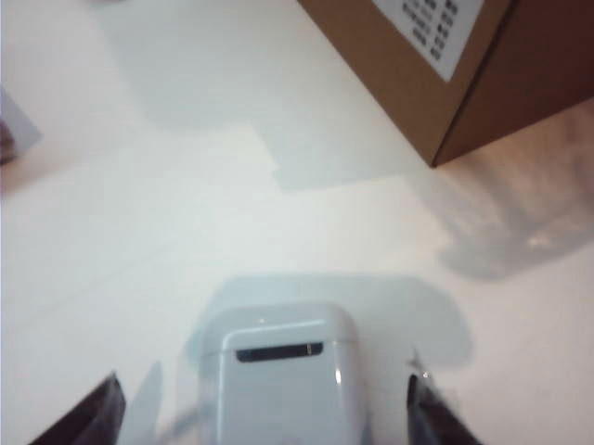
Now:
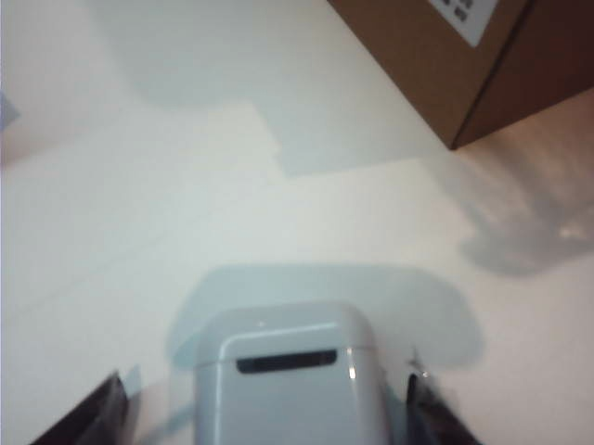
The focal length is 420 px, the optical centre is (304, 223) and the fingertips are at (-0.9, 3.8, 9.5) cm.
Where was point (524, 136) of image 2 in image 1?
[499, 155]
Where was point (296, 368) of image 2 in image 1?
[288, 358]
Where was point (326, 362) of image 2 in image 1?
[313, 353]
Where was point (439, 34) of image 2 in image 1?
[418, 69]
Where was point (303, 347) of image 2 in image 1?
[294, 340]
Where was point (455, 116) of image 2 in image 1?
[433, 139]
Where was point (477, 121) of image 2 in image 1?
[454, 144]
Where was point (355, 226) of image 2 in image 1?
[344, 237]
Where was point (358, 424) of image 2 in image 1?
[341, 406]
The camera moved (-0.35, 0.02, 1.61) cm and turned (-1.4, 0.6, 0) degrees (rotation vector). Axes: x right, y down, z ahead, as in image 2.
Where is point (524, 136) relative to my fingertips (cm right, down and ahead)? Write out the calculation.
Same point in image 1: (499, 155)
Lens distortion: small
Without the rotation = (499, 155) rotated by (1.4, -0.6, 0) degrees = (494, 145)
Shift in x = 494 - 524 = -30 px
Pixels from centre = 494 - 304 = 190 px
Depth = (focal length * move right - pixels from centre * move ahead) / shift = (420 * (-0.35) - 190 * 1.61) / (-30) = (-147 - 305.9) / (-30) = -452.9 / (-30) = 15.1 cm
Right of the camera = (x - centre x) * depth / focal length = (524 - 304) * 15.1 / 420 = 7.9 cm
Down from the camera = (y - centre y) * depth / focal length = (136 - 223) * 15.1 / 420 = -3.1 cm
Offset = (right, down, depth) - fingertips = (7.9, -3.1, 15.1) - (-0.9, 3.8, 9.5) = (8.8, -6.9, 5.6) cm
Would closing now pinch that exact spot? no
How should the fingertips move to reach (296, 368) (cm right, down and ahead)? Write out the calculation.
Same point in image 1: (288, 358)
Lens distortion: small
Without the rotation = (288, 358) rotated by (1.4, -0.6, 0) degrees = (284, 347)
Shift in y = 347 - 368 = -21 px
Pixels from centre = 347 - 223 = 124 px
Depth = (focal length * move down - pixels from centre * move ahead) / shift = (420 * 0.02 - 124 * 1.61) / (-21) = (8.4 - 199.64) / (-21) = -191.24 / (-21) = 9.1 cm
Right of the camera = (x - centre x) * depth / focal length = (296 - 304) * 9.1 / 420 = -0.2 cm
Down from the camera = (y - centre y) * depth / focal length = (368 - 223) * 9.1 / 420 = 3.1 cm
Offset = (right, down, depth) - fingertips = (-0.2, 3.1, 9.1) - (-0.9, 3.8, 9.5) = (0.7, -0.7, -0.4) cm
Would closing now pinch that exact spot? yes
